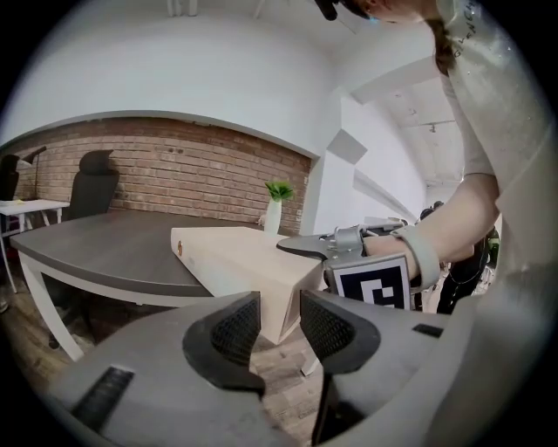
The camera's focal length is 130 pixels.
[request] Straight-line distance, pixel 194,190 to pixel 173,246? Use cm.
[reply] 72.2 centimeters.
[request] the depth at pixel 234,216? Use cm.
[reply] 97.9 centimeters.
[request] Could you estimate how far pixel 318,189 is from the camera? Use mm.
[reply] 1071 millimeters.
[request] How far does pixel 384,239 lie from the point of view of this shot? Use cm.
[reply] 11.6 centimeters.
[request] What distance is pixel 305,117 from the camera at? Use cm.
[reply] 95.5 centimeters.
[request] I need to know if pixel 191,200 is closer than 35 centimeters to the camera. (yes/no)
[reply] No.
